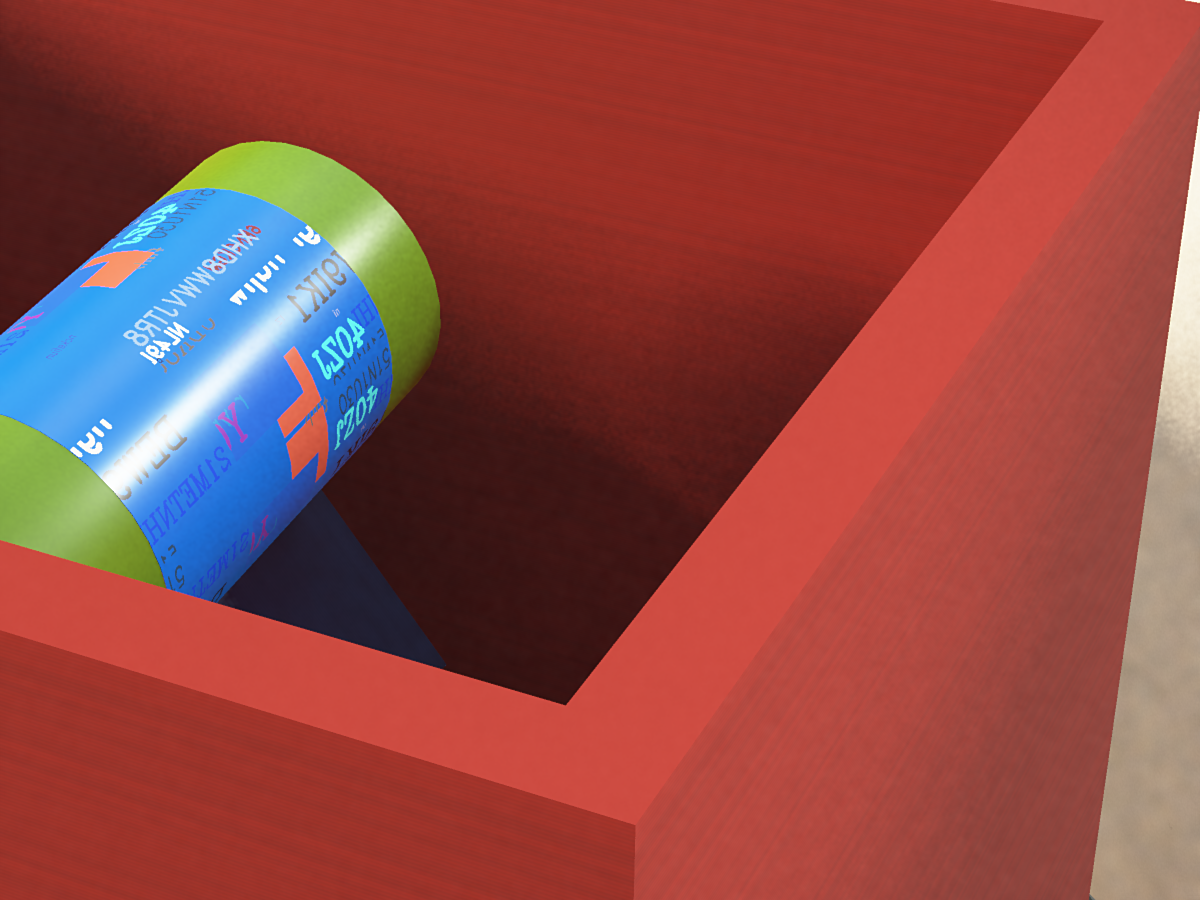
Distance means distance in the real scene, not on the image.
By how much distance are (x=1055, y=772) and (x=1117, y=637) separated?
0.03 m

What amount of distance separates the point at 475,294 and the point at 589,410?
0.088 feet

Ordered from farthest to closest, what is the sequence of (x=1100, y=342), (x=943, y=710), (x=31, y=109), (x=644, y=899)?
(x=31, y=109) > (x=1100, y=342) > (x=943, y=710) > (x=644, y=899)

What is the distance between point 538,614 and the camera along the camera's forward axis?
1.572ft

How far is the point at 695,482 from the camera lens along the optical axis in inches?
17.73

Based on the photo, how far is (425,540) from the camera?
0.48 meters

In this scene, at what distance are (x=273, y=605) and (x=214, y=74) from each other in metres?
0.09

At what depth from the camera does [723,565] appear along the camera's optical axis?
265mm

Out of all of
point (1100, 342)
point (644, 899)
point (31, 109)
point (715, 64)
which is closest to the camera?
point (644, 899)

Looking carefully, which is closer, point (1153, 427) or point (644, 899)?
point (644, 899)

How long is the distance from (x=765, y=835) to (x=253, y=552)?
4.85 inches

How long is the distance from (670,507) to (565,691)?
0.05 meters

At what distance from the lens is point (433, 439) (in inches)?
18.51

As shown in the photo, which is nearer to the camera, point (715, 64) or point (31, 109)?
point (715, 64)

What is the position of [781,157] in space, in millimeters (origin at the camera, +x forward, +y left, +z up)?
(413, -28, 44)

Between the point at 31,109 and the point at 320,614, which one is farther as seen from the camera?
the point at 31,109

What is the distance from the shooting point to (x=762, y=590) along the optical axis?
10.28 inches

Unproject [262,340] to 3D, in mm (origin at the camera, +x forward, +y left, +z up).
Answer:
(371, 46, 15)

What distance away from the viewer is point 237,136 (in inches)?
17.97

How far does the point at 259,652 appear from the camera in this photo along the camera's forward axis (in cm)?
25.1

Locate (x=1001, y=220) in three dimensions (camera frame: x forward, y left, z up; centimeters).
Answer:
(32.8, -4.8, 2.8)

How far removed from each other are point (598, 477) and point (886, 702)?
0.16 m

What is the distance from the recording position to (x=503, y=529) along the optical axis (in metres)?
0.47
